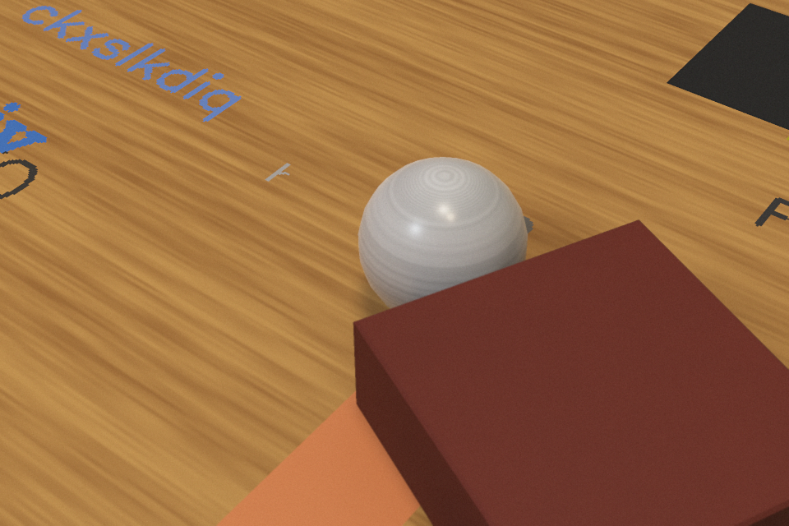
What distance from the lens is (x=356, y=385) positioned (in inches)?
10.65

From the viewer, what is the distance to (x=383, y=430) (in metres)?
0.26

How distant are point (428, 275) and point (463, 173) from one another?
0.082 ft

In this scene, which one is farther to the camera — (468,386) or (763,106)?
(763,106)

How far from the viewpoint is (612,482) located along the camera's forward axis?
0.739 feet

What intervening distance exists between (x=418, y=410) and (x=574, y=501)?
0.04 meters

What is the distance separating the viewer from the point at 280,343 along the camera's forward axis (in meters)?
0.29

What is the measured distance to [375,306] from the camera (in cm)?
29.9

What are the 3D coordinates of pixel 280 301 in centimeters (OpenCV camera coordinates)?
(-2.8, 0.9, 30.1)

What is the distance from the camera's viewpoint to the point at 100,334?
0.961 feet

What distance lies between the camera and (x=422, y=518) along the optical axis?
25.3 centimetres

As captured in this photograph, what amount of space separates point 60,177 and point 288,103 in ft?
0.23

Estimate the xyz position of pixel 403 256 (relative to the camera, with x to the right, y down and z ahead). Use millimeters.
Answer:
(2, -1, 270)

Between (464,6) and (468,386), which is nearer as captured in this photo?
(468,386)

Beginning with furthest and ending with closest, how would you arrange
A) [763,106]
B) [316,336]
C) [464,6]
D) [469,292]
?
[464,6] > [763,106] > [316,336] > [469,292]

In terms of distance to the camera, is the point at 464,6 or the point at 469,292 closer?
the point at 469,292

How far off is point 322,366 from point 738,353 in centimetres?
9.4

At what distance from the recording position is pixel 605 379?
244mm

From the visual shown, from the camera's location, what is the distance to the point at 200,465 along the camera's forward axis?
264 mm

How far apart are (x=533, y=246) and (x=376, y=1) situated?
129mm

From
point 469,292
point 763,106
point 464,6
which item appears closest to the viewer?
point 469,292

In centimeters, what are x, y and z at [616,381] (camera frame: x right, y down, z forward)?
(4.4, 2.4, 24.4)

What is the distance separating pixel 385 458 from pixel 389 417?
0.047ft
